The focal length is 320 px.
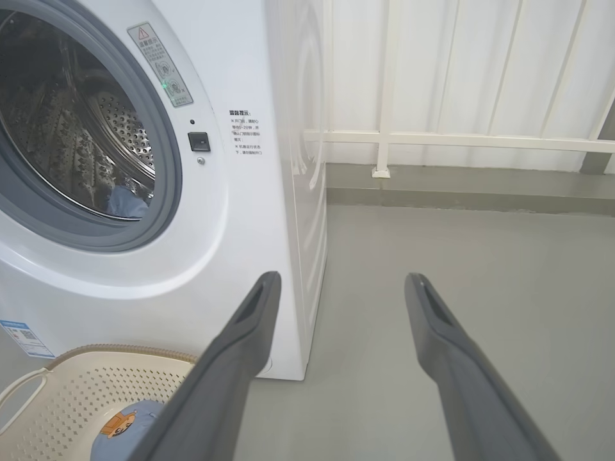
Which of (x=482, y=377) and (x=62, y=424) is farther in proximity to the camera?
(x=62, y=424)

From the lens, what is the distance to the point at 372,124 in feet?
4.139

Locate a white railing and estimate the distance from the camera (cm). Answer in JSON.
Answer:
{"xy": [500, 137], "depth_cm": 114.9}

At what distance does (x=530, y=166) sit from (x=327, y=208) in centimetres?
89.6

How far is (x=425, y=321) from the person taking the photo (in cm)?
8.4

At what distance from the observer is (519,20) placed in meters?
0.962

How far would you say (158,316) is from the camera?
0.523m

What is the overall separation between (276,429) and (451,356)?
1.811 ft

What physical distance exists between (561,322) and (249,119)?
0.796m

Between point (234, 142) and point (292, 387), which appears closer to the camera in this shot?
point (234, 142)

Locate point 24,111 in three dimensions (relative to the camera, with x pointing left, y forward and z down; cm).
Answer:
(45.9, 54.6, -19.3)

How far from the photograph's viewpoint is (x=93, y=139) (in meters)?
0.697

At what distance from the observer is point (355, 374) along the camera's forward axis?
59.8 centimetres

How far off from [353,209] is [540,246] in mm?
628

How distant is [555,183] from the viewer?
3.799 ft

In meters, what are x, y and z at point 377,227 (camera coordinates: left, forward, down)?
(-0.234, 1.065, -0.010)

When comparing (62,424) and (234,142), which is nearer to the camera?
(234,142)

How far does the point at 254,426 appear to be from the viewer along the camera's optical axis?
528 mm
